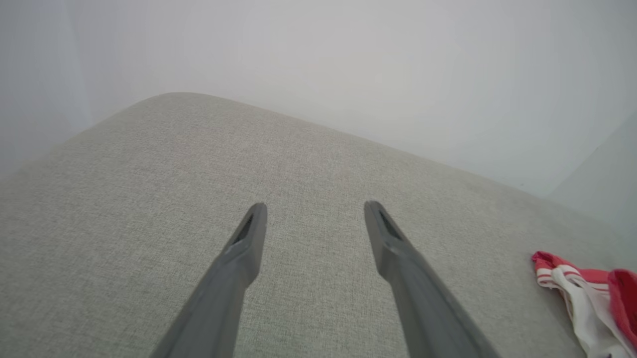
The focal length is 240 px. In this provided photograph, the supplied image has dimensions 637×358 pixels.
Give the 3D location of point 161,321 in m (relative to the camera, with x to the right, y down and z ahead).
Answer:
(-0.098, 0.097, 0.151)

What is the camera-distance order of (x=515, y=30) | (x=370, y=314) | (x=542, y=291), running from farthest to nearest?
1. (x=515, y=30)
2. (x=542, y=291)
3. (x=370, y=314)

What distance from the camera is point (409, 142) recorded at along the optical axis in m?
0.650

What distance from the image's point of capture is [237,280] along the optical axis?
73 millimetres

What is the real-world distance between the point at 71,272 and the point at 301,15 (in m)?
0.533

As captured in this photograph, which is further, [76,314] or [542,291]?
[542,291]

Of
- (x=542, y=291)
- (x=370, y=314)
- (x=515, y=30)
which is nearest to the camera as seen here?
(x=370, y=314)

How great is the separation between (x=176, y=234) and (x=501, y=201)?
0.454m

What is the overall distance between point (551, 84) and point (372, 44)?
430 millimetres

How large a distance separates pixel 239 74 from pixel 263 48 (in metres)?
0.084

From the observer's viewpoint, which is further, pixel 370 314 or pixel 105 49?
pixel 105 49

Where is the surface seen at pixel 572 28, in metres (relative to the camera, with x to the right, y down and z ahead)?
(0.533, -0.296, 0.478)

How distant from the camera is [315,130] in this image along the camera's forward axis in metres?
0.428

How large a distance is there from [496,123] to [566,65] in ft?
0.592

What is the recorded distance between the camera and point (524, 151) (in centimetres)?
64.9

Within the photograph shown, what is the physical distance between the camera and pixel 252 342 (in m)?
0.157

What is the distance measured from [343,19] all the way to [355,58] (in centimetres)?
8.3

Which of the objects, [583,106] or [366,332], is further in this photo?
[583,106]

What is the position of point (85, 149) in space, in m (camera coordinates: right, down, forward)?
(-0.258, -0.023, 0.265)

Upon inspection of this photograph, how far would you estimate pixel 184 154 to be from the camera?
285 mm

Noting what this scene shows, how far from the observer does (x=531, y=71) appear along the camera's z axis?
533 mm

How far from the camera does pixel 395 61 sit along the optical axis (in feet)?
1.775

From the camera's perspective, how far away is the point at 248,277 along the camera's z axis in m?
0.080
